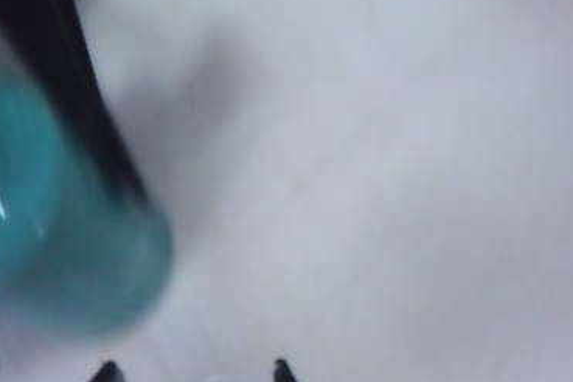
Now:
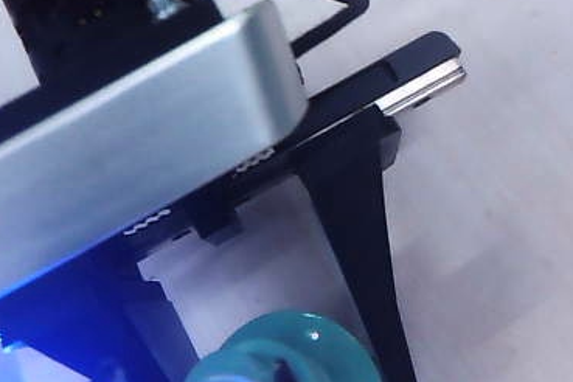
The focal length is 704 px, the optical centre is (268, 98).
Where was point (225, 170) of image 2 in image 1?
moved
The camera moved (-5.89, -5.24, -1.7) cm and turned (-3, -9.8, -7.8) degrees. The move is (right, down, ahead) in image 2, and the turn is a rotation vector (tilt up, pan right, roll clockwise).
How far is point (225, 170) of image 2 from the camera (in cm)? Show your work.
Same point in image 1: it moved, so can't triangulate
Depth by eye ≈ 12.2 cm
